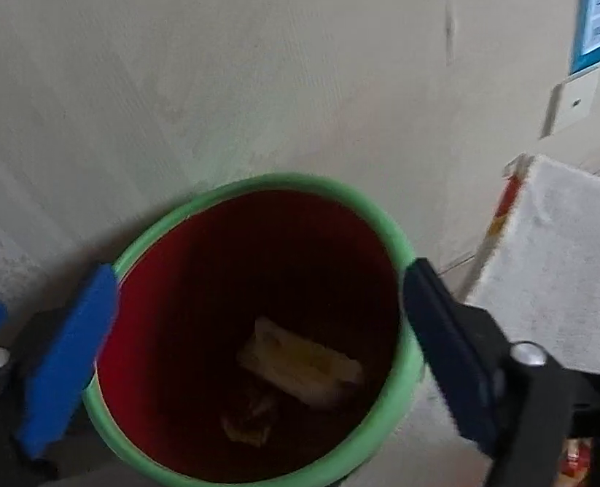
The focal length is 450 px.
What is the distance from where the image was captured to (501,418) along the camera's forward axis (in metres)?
0.078

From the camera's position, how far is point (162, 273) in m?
0.375

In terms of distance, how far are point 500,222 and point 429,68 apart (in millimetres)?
150

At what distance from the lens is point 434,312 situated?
0.105 meters

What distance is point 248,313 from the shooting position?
0.478 m

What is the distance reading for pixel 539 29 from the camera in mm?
373

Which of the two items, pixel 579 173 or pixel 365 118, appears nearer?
pixel 579 173

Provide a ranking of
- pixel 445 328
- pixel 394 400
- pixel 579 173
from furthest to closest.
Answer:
pixel 579 173 → pixel 394 400 → pixel 445 328

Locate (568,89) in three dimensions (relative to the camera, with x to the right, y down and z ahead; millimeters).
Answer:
(343, -172, 466)

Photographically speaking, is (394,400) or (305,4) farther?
(305,4)

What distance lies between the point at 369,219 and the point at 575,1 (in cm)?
34.5

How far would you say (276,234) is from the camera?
389 mm

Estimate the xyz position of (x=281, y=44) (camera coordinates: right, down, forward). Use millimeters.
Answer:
(-12, -140, 294)

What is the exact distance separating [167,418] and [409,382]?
22.3cm

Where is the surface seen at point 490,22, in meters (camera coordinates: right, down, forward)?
(0.178, -0.189, 0.344)

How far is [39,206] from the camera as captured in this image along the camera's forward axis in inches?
12.98

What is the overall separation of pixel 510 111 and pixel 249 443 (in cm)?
45.1

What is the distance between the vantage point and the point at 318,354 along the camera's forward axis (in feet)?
1.436

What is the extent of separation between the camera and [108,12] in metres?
0.231

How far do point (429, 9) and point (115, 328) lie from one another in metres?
0.357

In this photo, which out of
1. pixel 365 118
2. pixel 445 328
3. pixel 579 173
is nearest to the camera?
pixel 445 328

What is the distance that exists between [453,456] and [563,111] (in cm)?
46.1

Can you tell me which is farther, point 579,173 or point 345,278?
point 345,278
